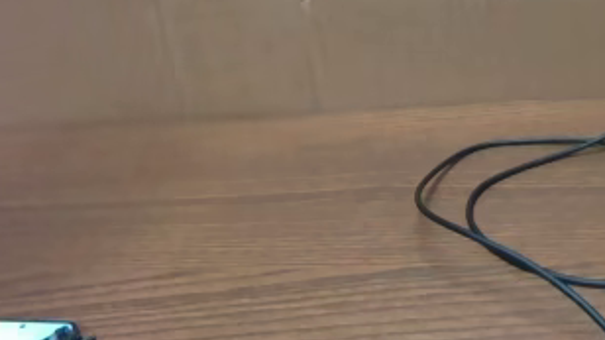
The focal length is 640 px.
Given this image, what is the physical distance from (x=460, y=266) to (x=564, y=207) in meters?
0.096

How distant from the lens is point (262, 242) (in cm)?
47.0

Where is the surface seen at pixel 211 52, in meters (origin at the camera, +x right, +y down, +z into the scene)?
(-0.089, -0.120, 0.665)

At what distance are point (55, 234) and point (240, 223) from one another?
5.81 inches

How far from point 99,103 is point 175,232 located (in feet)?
0.922

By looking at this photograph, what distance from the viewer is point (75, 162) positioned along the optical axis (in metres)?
0.655

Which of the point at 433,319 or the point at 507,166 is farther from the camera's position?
the point at 507,166

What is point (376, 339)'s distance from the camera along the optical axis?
1.181 feet

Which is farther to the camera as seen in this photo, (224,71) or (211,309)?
(224,71)

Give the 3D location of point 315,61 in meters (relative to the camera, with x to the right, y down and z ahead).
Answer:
(0.015, -0.108, 0.638)

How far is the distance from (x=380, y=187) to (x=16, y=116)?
45.9 cm

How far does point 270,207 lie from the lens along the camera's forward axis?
510 millimetres

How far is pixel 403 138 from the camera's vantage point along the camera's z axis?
22.47 inches

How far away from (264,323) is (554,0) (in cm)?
38.2

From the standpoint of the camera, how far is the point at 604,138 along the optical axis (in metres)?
0.494

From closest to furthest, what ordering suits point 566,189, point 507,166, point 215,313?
point 215,313 < point 566,189 < point 507,166

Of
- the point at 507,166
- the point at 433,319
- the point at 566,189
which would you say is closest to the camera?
the point at 433,319

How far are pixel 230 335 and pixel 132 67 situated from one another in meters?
0.390

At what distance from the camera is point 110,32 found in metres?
0.684

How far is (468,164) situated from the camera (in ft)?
1.669

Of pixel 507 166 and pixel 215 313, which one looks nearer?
pixel 215 313

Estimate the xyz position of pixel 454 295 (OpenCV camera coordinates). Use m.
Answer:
(0.091, 0.075, 0.376)

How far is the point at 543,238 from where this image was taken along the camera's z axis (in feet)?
1.326
